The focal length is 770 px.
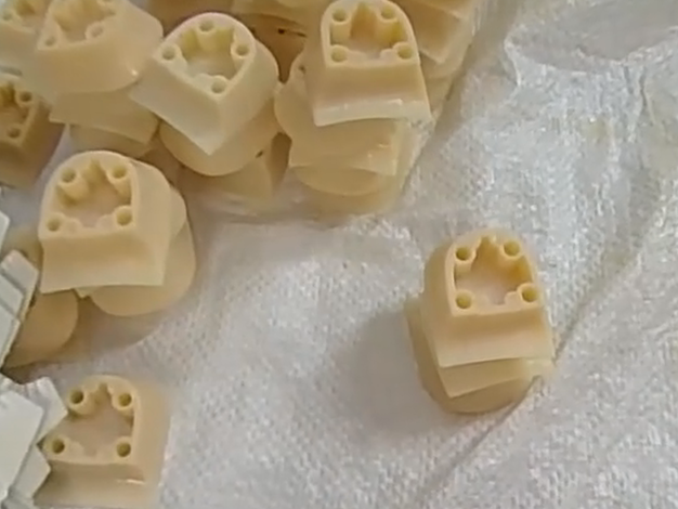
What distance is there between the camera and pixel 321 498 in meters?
0.258

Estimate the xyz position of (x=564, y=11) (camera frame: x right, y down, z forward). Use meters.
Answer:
(0.096, -0.104, 0.321)

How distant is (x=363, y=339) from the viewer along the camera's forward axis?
283 mm

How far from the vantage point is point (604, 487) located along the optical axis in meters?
0.259

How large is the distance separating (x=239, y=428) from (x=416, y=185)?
115 millimetres

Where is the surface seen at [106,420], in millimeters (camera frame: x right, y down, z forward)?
(-79, 57, 267)

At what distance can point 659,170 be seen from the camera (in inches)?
12.04

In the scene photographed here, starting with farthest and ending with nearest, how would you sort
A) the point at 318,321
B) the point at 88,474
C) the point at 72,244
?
the point at 318,321 → the point at 88,474 → the point at 72,244

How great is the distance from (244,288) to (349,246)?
4.3cm

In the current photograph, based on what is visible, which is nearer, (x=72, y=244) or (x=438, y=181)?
(x=72, y=244)

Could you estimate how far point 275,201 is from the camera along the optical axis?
307 millimetres

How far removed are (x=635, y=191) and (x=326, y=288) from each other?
13.1cm

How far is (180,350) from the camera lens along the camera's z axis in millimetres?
281

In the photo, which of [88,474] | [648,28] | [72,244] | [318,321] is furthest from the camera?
[648,28]

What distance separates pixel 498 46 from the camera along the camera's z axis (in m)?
0.320

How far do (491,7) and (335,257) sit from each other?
14.3 cm

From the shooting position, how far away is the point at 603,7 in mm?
323

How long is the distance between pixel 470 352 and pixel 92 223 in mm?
124

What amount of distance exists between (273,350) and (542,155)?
0.441ft

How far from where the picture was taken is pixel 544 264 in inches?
11.54

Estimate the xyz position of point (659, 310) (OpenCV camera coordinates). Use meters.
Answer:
(0.119, 0.021, 0.280)

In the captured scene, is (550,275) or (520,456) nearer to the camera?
(520,456)
